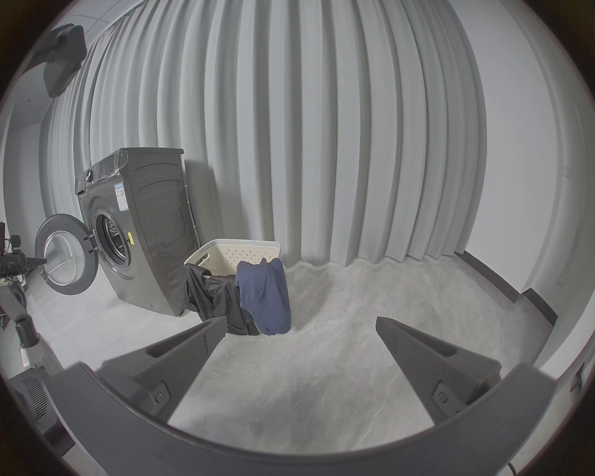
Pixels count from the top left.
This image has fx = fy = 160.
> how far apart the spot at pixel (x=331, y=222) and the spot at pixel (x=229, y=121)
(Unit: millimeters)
About 875 mm
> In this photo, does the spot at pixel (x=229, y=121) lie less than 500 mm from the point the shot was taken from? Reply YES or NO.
NO
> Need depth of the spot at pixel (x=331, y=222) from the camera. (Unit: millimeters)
About 1026 mm
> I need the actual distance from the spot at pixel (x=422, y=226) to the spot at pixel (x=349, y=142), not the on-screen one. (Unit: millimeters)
About 811 mm
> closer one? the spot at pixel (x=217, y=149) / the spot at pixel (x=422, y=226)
The spot at pixel (x=217, y=149)
